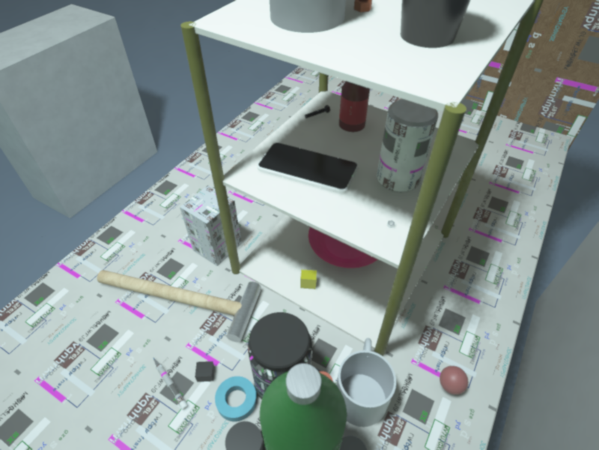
Which is nearest the camera out of the mug at pixel (366, 385) and the bottle at pixel (302, 412)?
Answer:
The bottle sits closer.
Please report the distance between the lens and the jar at pixel (277, 347).
Answer:
Somewhere near 557 mm.
Now find how far the hammer at pixel (192, 298) is from the jar at pixel (277, 347).
Answer:
Looks like 256 mm.
What's the as-the-crow-flies distance from the mug at pixel (366, 385) to the bottle at pixel (302, 412)?
Answer:
Around 325 mm.
Distance of the hammer at pixel (192, 298) from the lens?
Answer:
Depth: 752 mm.
Next, the distance between pixel (287, 356) and pixel (593, 166).
Answer:
I'd say 2202 mm.
What depth would a depth sensor at the camera report for pixel (363, 7)?
Answer:
Close to 491 mm.
